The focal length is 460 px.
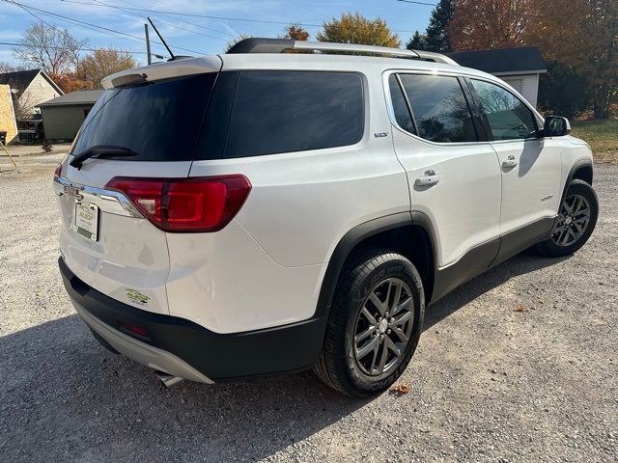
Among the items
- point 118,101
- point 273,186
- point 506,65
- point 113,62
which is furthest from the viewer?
point 113,62

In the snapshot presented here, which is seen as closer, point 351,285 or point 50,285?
point 351,285

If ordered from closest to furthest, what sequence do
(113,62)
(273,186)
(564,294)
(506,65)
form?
(273,186)
(564,294)
(506,65)
(113,62)

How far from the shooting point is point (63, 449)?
7.68 feet

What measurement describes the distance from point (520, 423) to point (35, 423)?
104 inches

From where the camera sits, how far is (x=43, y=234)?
6.40 m

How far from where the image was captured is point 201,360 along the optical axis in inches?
81.9

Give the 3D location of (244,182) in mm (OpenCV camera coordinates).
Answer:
(-276, -210, 1977)

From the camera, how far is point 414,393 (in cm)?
272

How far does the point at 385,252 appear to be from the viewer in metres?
2.61

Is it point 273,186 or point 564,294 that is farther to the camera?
point 564,294

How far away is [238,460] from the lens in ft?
7.38

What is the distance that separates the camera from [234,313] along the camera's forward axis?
2043mm

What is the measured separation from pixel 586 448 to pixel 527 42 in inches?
1562

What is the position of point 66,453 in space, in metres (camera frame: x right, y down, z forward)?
(-1.22, 1.12, 2.32)

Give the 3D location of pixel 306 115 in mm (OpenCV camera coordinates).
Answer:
(-12, -580, 2293)

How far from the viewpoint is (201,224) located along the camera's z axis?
1935 mm

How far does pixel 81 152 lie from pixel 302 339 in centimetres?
163

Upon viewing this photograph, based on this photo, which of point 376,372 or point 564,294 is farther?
point 564,294

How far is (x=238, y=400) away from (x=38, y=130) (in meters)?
43.8

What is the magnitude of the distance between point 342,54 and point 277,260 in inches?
58.2

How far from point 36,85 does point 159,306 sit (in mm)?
54264

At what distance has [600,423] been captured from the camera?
2.39 m
